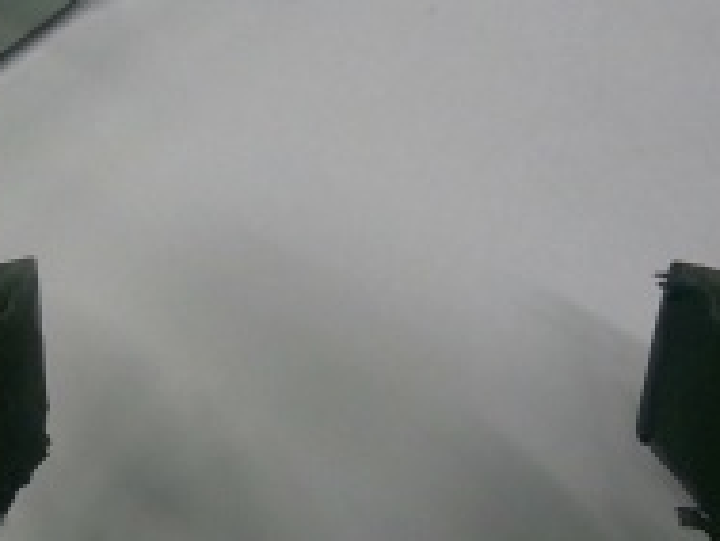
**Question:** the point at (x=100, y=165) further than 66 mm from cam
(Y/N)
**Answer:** Y

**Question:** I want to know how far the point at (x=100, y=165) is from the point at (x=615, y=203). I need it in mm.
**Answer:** Around 92 mm

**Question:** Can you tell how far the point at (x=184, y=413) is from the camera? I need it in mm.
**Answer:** Around 120 mm

